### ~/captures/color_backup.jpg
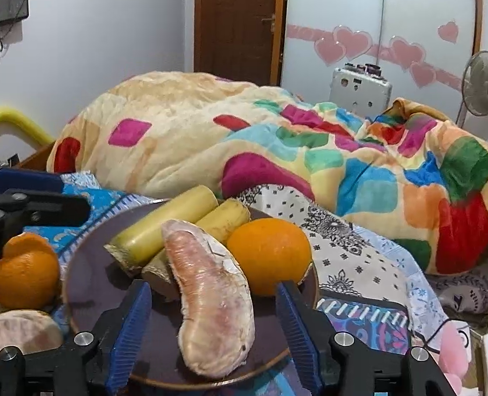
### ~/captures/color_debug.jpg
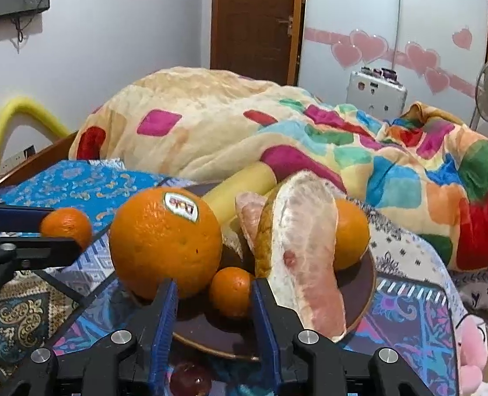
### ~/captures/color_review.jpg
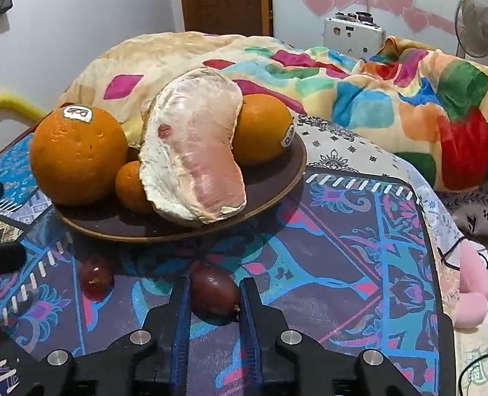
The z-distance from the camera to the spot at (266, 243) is 151 millimeters.
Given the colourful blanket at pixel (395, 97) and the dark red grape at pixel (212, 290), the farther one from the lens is the colourful blanket.
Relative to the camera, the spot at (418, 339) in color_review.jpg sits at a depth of 99 millimeters.
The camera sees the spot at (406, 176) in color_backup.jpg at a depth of 500 millimeters.
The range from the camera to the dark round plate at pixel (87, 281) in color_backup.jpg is 176 millimeters.
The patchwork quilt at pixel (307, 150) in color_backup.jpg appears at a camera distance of 548 millimeters.
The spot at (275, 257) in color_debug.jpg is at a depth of 129 millimeters.
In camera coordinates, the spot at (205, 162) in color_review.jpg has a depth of 128 millimeters.
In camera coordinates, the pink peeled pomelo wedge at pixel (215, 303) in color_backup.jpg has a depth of 145 millimeters.
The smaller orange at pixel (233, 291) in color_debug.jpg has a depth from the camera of 142 millimeters.
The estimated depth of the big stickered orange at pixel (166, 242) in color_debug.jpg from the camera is 128 millimeters.
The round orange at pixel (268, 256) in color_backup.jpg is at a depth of 178 millimeters.
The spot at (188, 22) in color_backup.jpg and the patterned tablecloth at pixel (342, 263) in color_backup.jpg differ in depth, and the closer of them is the patterned tablecloth at pixel (342, 263) in color_backup.jpg.
